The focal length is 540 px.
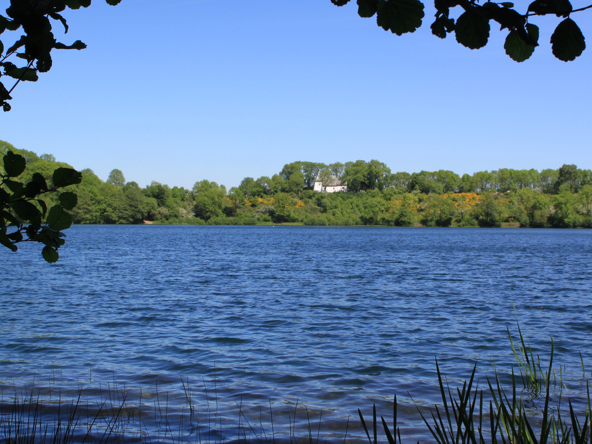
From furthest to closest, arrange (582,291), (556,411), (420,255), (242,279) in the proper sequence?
(420,255) → (242,279) → (582,291) → (556,411)

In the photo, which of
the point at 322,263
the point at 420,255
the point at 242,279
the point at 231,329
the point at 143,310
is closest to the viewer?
the point at 231,329

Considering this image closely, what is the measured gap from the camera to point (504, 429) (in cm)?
613

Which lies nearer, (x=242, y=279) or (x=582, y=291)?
(x=582, y=291)

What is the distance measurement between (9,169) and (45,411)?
20.5 feet

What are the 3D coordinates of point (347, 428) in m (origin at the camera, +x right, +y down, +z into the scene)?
(0.65, 2.58, 6.77)

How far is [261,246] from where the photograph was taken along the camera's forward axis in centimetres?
6277

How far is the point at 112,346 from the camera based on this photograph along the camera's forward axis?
41.2 feet

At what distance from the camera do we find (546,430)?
118 inches

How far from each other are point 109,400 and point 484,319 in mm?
11280

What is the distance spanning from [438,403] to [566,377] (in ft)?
9.49

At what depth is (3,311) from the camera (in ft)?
58.7

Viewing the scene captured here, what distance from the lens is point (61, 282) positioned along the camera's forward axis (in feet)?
88.1

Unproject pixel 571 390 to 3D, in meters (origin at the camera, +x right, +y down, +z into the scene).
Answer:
(4.53, 2.77, 8.66)

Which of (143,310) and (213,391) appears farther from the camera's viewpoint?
(143,310)

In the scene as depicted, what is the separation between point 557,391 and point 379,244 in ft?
197

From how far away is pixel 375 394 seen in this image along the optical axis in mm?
8746

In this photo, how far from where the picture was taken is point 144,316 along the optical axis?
16.9 meters

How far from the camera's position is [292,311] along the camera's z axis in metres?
17.8

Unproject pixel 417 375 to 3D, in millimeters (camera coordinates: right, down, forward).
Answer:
(2254, 2833, 9921)

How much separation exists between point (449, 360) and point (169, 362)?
18.7ft

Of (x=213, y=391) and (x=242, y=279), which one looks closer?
(x=213, y=391)

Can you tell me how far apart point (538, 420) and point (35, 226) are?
274 inches
